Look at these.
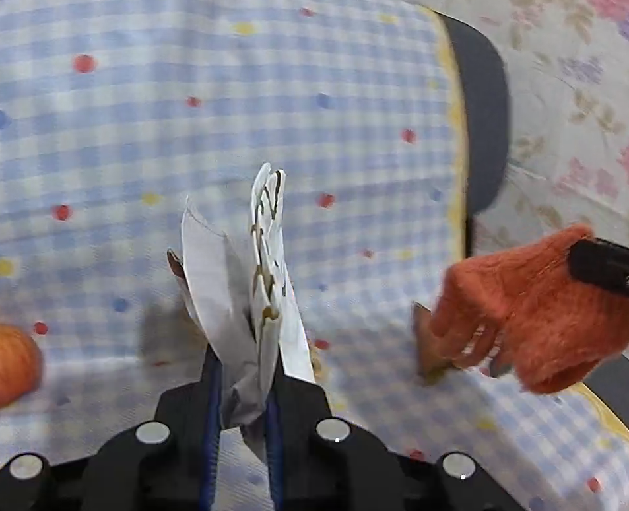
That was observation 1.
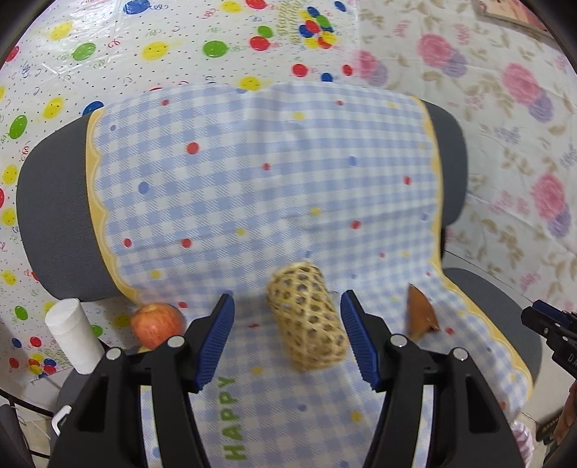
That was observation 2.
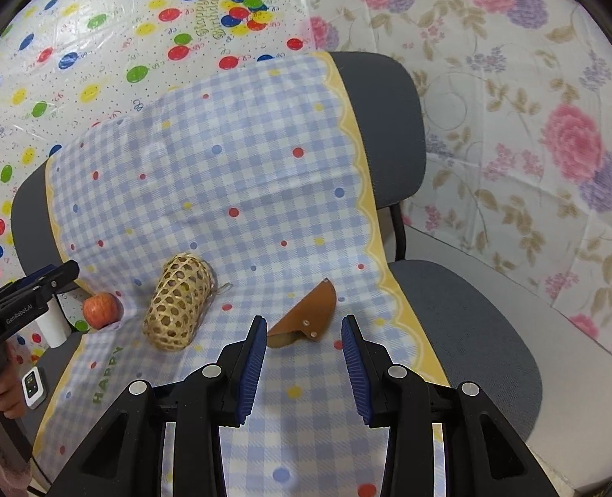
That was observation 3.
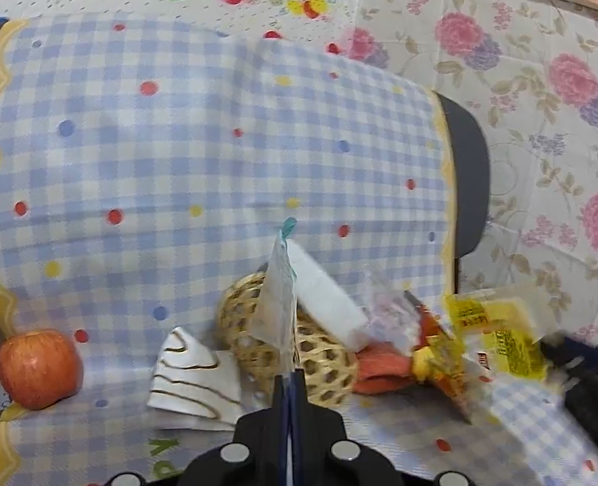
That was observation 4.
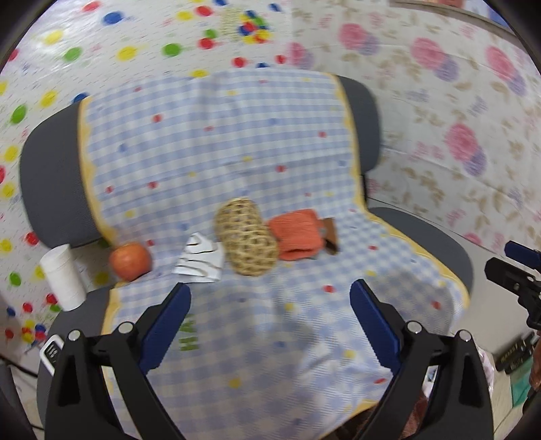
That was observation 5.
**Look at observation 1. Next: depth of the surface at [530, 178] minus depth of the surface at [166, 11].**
The surface at [530, 178] sits 333 millimeters further back.

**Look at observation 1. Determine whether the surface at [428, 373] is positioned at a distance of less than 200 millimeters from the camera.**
No

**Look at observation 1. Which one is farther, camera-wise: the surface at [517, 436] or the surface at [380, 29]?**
The surface at [380, 29] is farther.

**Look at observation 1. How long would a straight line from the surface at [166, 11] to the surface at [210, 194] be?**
It comes to 162 millimeters.

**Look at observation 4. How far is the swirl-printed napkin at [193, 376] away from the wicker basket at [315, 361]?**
It's about 103 millimeters.

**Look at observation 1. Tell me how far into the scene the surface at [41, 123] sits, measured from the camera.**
Estimated at 236 millimeters.

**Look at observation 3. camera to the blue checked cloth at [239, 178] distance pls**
Approximately 348 millimeters.

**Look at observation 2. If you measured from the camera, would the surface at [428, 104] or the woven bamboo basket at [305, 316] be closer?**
The woven bamboo basket at [305, 316] is in front.

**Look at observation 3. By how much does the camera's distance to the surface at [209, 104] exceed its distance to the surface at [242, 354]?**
Close to 229 millimeters.

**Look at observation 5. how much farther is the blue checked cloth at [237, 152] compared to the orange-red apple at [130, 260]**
By about 64 millimeters.

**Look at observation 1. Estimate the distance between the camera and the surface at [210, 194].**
Roughly 337 millimeters.

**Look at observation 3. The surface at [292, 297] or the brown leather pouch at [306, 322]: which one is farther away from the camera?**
The surface at [292, 297] is the more distant one.

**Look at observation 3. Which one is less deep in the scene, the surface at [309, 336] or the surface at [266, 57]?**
the surface at [309, 336]

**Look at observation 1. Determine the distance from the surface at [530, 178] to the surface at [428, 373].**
approx 419 millimeters

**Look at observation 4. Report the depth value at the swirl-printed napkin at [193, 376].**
It's 253 millimeters away.

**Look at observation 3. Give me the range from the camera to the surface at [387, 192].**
The surface at [387, 192] sits about 372 millimeters away.

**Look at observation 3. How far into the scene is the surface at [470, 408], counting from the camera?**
The depth is 52 millimeters.

